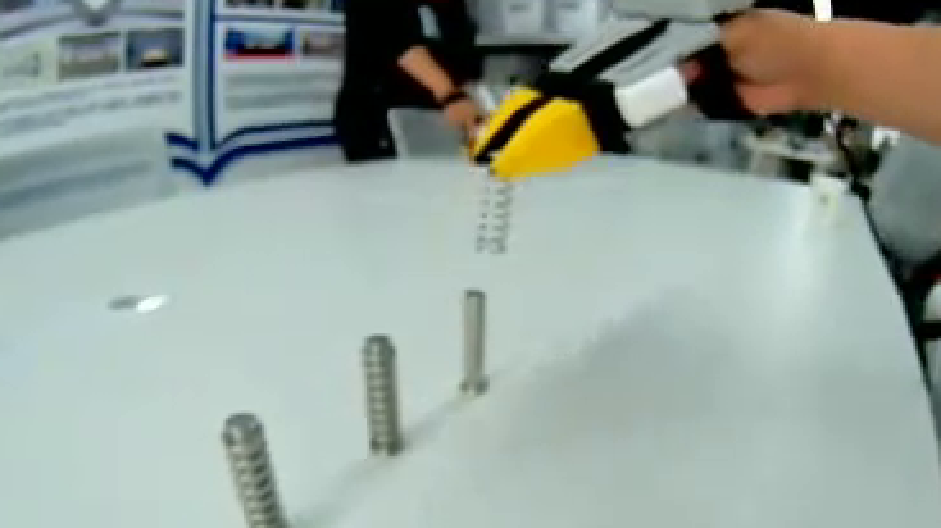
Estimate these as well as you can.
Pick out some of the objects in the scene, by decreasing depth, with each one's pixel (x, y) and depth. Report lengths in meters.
gray mesh chair: [426, 134], 1.477 m
metal spring: [475, 303], 0.285 m
metal spring: [378, 354], 0.228 m

